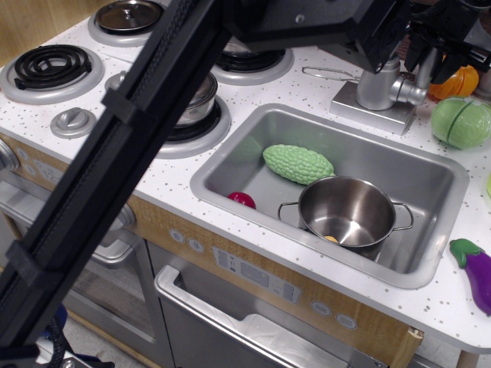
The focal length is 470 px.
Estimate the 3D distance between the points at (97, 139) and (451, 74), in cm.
41.5
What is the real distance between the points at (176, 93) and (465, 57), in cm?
37.8
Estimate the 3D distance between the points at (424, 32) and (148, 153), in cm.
38.2
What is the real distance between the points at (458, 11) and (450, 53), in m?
0.051
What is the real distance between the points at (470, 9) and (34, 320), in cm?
42.5
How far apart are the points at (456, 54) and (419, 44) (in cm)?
3.7
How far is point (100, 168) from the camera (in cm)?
18.1
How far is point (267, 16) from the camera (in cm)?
18.5
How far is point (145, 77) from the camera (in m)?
0.181
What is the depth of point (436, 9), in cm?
46.5
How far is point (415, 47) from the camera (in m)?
0.481
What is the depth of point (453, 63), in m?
0.471
